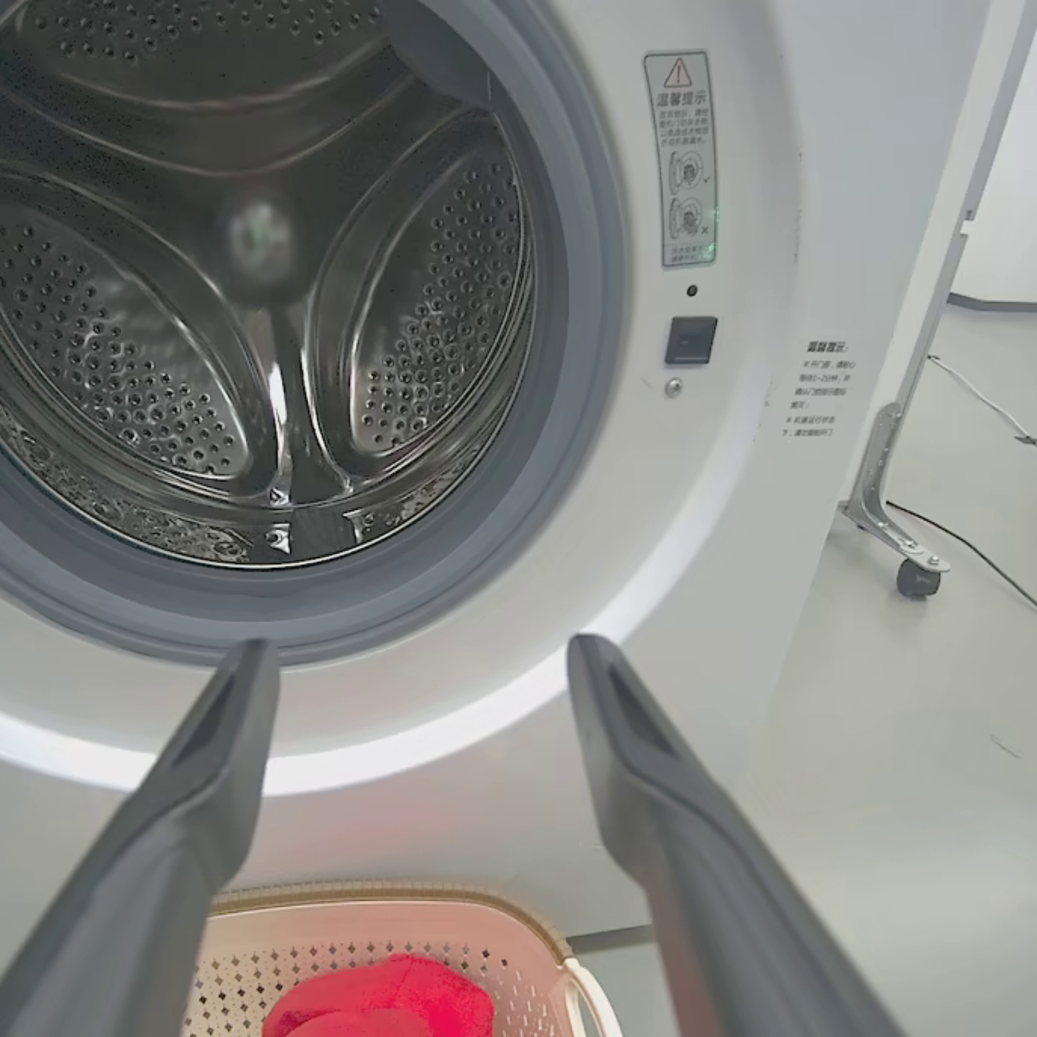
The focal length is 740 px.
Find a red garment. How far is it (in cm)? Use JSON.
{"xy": [393, 1016], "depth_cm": 35.3}
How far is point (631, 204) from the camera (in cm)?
29.8
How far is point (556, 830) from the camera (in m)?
0.452
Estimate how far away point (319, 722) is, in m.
0.404
